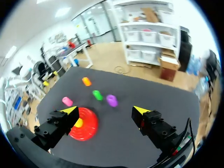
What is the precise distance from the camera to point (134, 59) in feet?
5.255

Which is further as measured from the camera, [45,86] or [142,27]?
[45,86]

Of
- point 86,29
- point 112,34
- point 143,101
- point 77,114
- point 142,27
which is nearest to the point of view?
point 77,114

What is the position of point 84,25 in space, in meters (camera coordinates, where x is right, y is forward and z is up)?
(-1.467, 3.553, 3.584)

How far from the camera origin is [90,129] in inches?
10.29

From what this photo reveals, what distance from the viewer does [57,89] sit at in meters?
0.573

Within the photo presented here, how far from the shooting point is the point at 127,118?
0.280 meters

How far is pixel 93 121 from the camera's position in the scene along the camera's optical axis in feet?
0.925

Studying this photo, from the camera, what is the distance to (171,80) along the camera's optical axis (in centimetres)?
107.3

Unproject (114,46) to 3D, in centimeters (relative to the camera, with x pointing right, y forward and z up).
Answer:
(29.3, 295.5, 156.0)

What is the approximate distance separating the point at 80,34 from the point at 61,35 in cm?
154.0

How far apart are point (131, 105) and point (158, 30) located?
66.48 inches

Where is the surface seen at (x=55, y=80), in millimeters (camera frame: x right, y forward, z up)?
(-2068, 2396, 45)

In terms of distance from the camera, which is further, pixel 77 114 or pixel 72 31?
pixel 72 31

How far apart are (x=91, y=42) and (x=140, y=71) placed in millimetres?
4074

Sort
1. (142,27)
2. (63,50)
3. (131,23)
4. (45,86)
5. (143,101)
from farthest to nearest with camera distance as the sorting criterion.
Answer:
1. (45,86)
2. (63,50)
3. (142,27)
4. (131,23)
5. (143,101)

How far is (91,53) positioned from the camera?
10.215 ft

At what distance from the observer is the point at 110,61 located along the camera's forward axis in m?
2.126

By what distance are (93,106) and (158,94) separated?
335mm

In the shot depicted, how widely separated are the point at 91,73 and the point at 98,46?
137.48 inches

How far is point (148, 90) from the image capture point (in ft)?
1.107

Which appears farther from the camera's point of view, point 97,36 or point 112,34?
point 97,36

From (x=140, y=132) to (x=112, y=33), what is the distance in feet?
13.825
